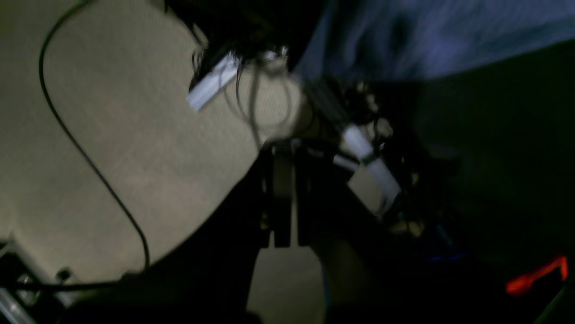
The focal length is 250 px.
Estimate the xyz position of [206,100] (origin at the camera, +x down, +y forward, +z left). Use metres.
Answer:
(-0.047, 0.186, 0.061)

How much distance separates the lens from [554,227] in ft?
0.679

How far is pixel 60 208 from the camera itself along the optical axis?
9.87 inches

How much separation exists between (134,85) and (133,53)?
0.023m

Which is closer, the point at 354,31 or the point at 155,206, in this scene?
the point at 354,31

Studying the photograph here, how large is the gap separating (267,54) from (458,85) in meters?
0.133

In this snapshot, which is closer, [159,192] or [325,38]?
[325,38]

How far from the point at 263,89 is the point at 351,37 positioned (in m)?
0.069

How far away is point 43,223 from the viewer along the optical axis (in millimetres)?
261

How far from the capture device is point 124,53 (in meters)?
0.178

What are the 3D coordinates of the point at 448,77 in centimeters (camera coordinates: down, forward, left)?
(-5.7, 16.5, -10.8)

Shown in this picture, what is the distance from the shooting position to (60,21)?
0.565 feet

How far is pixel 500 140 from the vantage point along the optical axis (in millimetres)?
180

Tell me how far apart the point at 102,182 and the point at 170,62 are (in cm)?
13.8

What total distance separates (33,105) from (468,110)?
1.123 feet

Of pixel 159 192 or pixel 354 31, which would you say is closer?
pixel 354 31

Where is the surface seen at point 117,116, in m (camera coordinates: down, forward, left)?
(-0.038, 0.200, 0.139)

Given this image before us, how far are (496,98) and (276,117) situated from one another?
0.506 feet

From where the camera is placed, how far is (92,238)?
0.265 m

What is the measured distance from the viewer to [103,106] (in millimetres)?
198

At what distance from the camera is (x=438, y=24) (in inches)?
5.99
